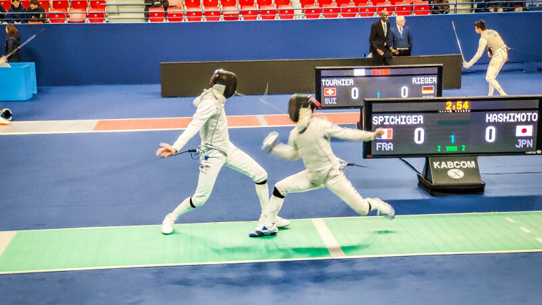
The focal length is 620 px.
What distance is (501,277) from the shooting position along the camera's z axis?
5.47m

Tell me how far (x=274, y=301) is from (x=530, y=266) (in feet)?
8.03

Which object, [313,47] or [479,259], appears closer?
[479,259]

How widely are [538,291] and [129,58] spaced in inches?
622

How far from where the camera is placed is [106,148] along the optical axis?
10702 mm

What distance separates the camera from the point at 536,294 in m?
5.11

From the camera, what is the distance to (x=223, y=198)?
799 centimetres

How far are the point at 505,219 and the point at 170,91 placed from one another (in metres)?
11.3

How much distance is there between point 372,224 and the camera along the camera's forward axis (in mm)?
6915

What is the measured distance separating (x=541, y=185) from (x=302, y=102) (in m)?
4.17

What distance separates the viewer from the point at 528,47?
20550 millimetres

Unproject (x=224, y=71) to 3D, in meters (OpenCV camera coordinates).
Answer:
(-0.48, -0.83, 6.30)

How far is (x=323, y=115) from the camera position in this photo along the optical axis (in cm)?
1317

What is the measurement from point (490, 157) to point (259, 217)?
4.60 m

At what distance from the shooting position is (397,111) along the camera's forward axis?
772 centimetres

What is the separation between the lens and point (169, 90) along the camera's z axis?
16.6 meters

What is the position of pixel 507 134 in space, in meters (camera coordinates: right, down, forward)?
(3.00, -0.23, 7.79)

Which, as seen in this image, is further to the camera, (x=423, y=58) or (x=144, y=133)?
(x=423, y=58)

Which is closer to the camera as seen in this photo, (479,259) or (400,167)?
(479,259)

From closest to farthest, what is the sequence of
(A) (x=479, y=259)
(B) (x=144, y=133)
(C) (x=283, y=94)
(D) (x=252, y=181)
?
1. (A) (x=479, y=259)
2. (D) (x=252, y=181)
3. (B) (x=144, y=133)
4. (C) (x=283, y=94)

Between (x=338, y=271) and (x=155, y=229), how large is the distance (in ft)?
7.33

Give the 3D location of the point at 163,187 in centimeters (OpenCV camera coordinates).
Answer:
(-148, 48, 844)

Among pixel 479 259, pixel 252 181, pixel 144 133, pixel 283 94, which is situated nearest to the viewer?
pixel 479 259
